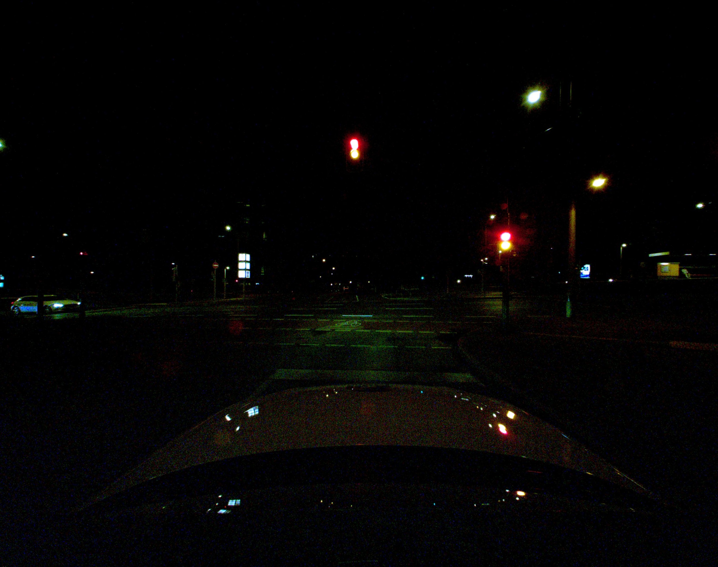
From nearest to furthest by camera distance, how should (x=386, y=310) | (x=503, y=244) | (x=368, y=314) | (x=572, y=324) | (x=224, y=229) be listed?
(x=503, y=244)
(x=572, y=324)
(x=368, y=314)
(x=386, y=310)
(x=224, y=229)

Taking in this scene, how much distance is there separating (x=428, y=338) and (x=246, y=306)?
17.3 meters

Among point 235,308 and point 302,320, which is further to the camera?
point 235,308

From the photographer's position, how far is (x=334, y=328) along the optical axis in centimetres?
936

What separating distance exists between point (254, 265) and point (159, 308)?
3896 centimetres

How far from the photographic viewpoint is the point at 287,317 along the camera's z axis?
12.9 m

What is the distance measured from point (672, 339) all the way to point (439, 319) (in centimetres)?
689

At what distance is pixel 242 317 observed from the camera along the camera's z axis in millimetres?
12946

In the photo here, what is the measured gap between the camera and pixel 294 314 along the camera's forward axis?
14.1 meters

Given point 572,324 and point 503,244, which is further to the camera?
point 572,324

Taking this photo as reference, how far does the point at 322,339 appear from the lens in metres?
7.63

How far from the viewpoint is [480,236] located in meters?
48.2

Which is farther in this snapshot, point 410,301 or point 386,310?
point 410,301

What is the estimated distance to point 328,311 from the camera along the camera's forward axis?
1518cm

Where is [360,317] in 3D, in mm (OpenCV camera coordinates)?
(-162, 1653, 12603)

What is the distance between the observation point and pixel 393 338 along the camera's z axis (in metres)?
7.79

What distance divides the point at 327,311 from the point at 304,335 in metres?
7.14

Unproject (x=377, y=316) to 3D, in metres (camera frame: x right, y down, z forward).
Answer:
(0.68, 1.67, 13.24)

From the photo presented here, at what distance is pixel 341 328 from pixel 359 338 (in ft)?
6.01

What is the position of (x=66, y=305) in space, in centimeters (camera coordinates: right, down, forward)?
(-2301, 182, 2081)

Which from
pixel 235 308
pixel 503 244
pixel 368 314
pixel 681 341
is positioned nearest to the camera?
pixel 681 341

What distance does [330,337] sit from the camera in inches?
310

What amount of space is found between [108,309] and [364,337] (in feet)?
85.0
